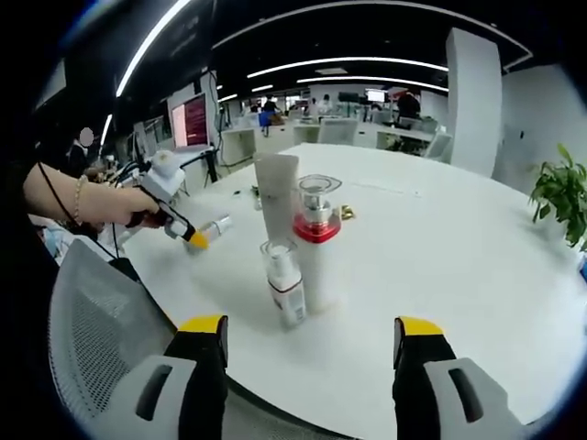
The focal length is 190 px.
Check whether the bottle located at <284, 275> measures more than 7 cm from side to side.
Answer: no
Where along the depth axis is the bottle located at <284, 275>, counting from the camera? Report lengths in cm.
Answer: 16.8 cm
